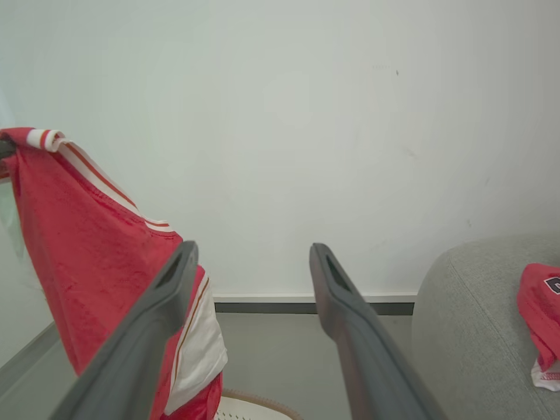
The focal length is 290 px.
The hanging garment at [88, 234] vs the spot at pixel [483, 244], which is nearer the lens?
the hanging garment at [88, 234]
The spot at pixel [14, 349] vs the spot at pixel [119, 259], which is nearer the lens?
the spot at pixel [119, 259]
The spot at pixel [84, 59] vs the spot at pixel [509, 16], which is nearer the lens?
the spot at pixel [509, 16]
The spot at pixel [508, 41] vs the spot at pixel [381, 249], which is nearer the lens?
the spot at pixel [508, 41]
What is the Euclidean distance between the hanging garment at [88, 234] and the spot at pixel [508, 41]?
725mm
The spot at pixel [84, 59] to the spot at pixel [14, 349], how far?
804mm
